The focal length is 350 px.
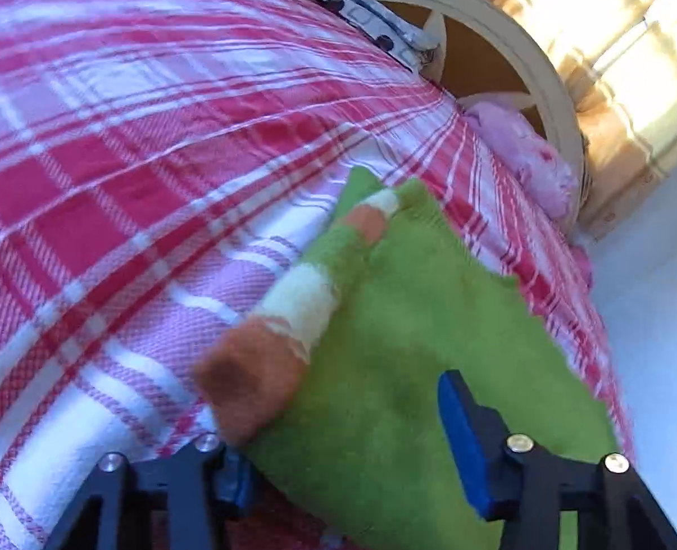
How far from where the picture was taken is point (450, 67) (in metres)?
1.37

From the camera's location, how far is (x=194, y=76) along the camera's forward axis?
0.698 ft

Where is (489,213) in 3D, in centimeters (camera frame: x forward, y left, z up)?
(48.1, -22.8, 9.5)

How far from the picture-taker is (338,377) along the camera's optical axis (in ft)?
0.34

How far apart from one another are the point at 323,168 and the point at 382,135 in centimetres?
16.7

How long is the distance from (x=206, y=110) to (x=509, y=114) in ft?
4.71

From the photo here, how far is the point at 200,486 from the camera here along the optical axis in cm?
6.1

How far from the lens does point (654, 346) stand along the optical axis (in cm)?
118.4

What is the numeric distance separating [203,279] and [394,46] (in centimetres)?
139.2

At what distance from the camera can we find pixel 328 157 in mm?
263

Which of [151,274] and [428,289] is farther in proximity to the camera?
[428,289]

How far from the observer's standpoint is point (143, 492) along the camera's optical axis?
0.06 m

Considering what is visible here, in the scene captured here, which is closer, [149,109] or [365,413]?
[365,413]

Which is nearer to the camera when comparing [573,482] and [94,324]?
[573,482]

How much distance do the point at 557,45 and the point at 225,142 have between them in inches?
70.93

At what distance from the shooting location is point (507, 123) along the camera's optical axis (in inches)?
45.47

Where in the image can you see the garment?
[419,356]

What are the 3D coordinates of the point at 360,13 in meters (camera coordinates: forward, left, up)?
(1.100, -0.066, 1.063)
